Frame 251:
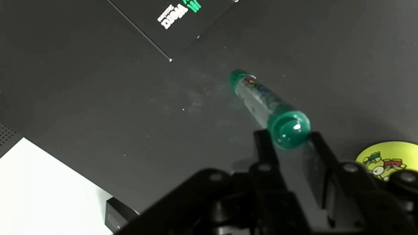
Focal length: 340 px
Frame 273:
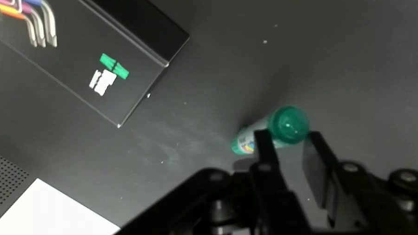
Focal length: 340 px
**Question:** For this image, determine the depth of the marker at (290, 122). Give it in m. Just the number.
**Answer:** 0.161

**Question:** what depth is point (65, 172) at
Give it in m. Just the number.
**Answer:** 0.507

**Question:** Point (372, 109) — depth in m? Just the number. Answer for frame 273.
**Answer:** 0.207

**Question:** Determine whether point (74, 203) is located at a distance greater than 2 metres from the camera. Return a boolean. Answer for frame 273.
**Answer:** false

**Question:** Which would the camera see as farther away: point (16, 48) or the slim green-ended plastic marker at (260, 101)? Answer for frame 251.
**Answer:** point (16, 48)

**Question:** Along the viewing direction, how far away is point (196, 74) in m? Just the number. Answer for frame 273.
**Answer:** 0.252

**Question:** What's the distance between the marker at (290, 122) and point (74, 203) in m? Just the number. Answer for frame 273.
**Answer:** 0.942

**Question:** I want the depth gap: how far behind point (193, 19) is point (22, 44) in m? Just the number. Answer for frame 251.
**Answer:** 0.148

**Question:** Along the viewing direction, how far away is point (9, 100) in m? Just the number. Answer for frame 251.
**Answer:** 0.538

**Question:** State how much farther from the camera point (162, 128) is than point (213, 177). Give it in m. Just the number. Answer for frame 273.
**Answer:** 0.201

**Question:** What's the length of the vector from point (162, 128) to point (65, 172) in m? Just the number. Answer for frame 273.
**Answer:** 0.258

